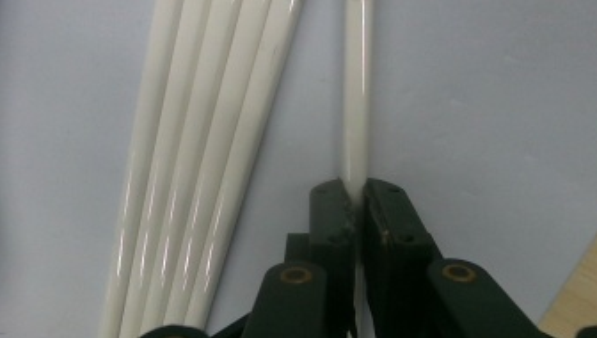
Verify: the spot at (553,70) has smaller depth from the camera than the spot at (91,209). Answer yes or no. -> yes
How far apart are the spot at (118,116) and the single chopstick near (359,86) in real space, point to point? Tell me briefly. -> About 6.9 centimetres, straight-line.
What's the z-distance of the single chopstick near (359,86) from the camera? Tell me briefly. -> Roughly 10.4 centimetres from the viewpoint.
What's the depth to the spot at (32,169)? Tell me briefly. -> Around 11.8 centimetres.
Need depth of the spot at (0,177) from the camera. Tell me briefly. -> The camera is 11.9 centimetres from the spot at (0,177).
